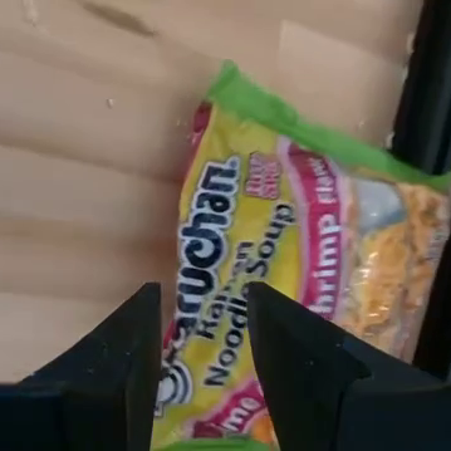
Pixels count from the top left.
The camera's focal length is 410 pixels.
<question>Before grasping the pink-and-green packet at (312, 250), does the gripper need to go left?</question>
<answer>No.</answer>
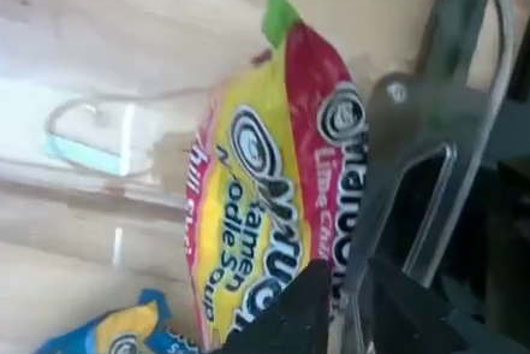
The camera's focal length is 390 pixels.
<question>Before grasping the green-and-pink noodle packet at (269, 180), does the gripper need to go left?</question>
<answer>Yes.</answer>
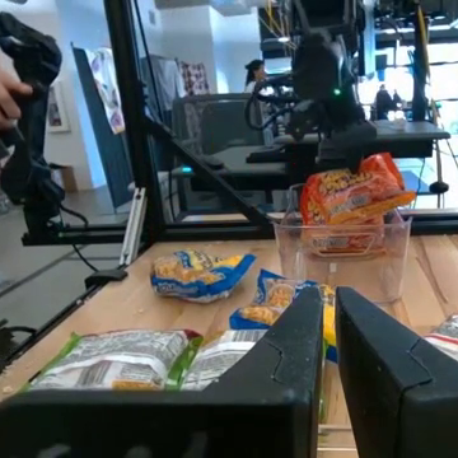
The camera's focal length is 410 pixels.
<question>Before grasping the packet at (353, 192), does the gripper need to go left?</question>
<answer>No.</answer>
